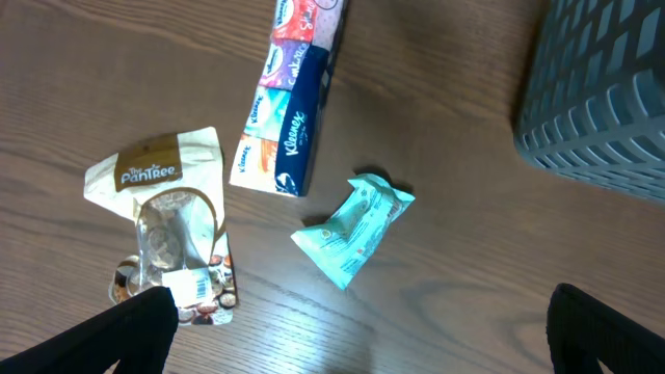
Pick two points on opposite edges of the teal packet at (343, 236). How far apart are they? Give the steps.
Physical size ~ 11.5 cm
Opposite edges: (316, 264), (392, 188)
Size in pixels = sqrt((392 - 316)**2 + (264 - 188)**2) = 107 px
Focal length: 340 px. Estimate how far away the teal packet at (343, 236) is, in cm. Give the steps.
Depth = focal length * physical size / size in pixels = 340 * 11.5 / 107 = 36.5 cm
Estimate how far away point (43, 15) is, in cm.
42.4
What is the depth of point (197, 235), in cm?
38.8
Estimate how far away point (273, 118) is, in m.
0.34
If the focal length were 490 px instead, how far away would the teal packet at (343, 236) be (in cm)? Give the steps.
Depth = focal length * physical size / size in pixels = 490 * 11.5 / 107 = 52.7 cm
